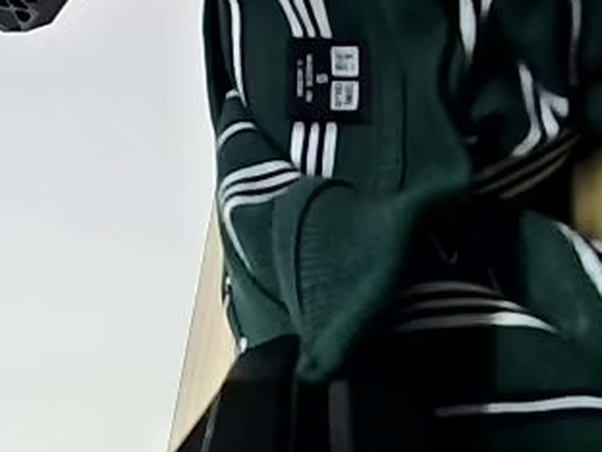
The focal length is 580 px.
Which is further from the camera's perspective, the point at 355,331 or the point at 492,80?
the point at 492,80

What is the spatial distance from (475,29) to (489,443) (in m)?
0.072

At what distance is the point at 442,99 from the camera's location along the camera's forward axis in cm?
11.5

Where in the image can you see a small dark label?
[332,80]

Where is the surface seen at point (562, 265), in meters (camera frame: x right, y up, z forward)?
(0.048, -0.007, 0.107)

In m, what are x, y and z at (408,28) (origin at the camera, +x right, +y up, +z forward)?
(0.020, 0.037, 0.115)

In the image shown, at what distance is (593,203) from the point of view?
0.437 feet

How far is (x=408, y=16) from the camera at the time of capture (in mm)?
114

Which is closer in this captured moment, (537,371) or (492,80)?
(537,371)

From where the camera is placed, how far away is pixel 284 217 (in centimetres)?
9.5

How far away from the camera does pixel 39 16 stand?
0.247m

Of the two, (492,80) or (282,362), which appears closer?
(282,362)

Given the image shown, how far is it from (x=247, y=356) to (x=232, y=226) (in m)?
0.049

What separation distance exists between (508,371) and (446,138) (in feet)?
0.161

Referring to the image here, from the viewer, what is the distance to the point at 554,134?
0.118 metres

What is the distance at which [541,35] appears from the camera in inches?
4.19

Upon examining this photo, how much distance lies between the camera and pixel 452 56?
0.115 metres

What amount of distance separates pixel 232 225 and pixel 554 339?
0.069 metres
